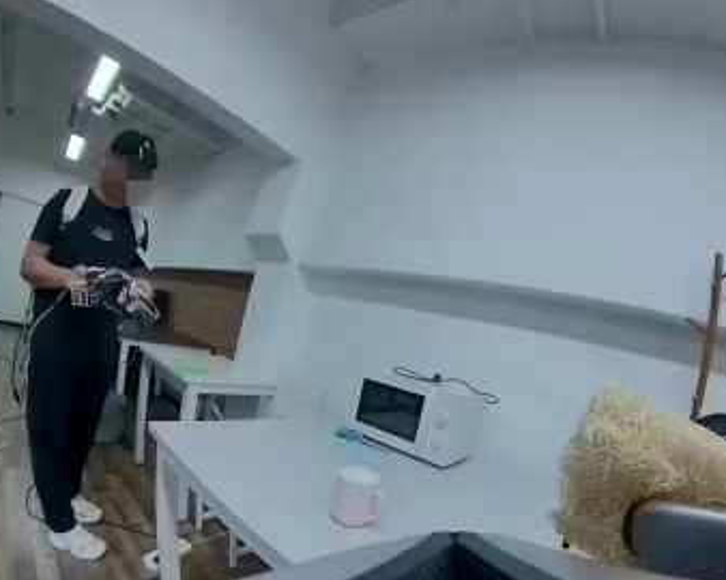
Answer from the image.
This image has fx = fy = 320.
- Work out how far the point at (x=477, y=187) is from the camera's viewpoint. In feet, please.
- around 4.9 feet
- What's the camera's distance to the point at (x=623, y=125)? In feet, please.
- around 3.8 feet
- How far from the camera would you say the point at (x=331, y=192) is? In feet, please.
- around 6.9 feet
